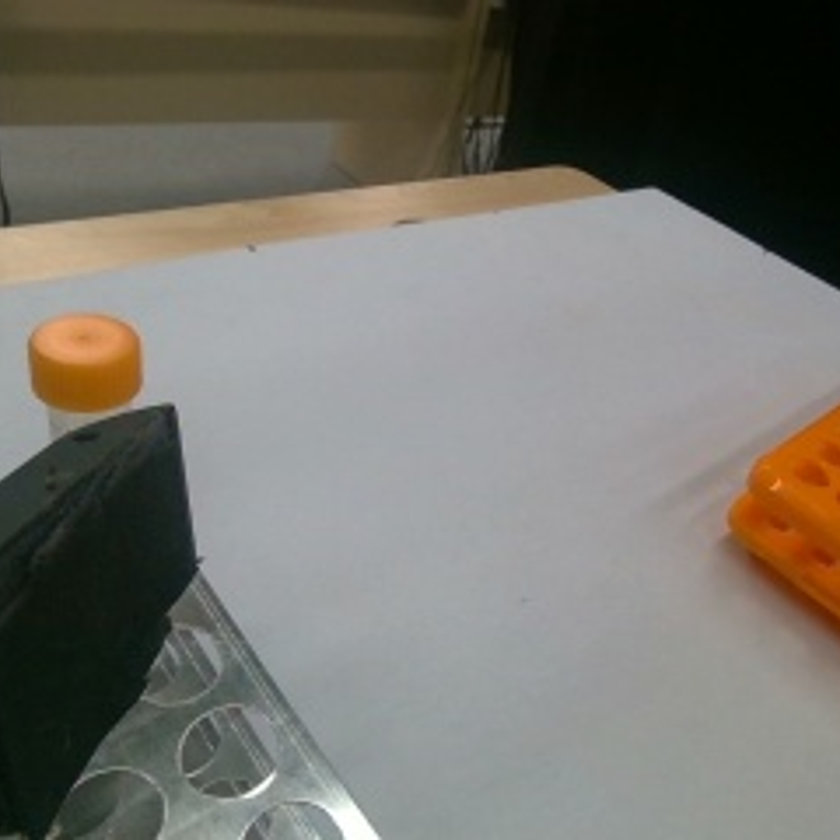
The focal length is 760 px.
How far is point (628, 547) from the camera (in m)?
0.322
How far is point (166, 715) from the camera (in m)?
0.152
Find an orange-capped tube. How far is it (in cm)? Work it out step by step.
Position in the image: (85, 372)
Edge pixels: (30, 387), (140, 344)
Size in the image = sqrt((140 - 30)^2 + (387 - 344)^2) = 118 px
Real size ≈ 2.4 cm
Depth = focal length * real size / size in the image = 760 * 2.4 / 118 = 15.5 cm
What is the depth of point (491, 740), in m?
0.240
